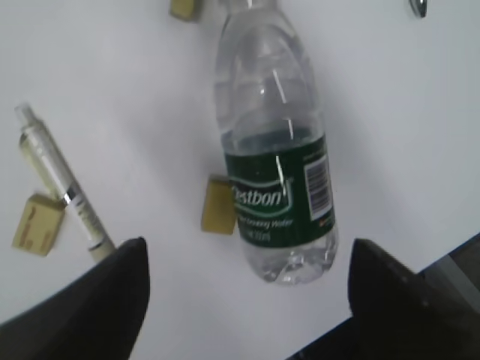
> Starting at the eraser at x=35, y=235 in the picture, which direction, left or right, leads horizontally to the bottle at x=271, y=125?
Right
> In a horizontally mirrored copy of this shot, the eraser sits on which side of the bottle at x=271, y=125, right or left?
Right
